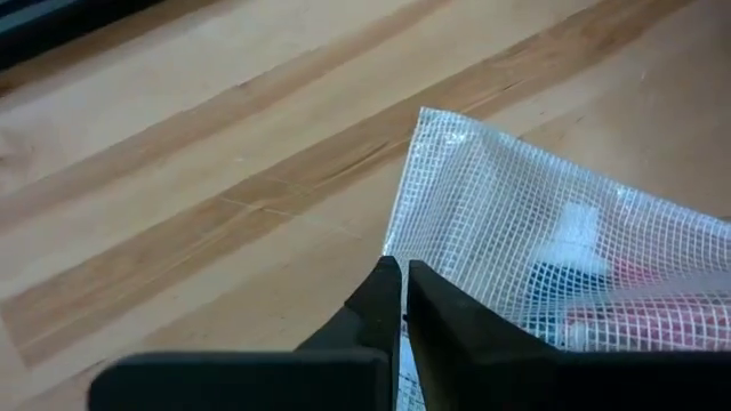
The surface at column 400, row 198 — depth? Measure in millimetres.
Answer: The surface at column 400, row 198 is at a depth of 191 mm.
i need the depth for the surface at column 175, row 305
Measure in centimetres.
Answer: From the viewpoint of this photo, the surface at column 175, row 305 is 17.9 cm away.
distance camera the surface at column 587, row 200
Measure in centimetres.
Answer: In camera coordinates, the surface at column 587, row 200 has a depth of 19.6 cm.
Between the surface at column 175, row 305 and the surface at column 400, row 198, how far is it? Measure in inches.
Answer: A straight line from the surface at column 400, row 198 to the surface at column 175, row 305 would be 4.8 in long.
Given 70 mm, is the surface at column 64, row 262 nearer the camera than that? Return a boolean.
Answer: false
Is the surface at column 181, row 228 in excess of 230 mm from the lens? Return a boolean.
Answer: false
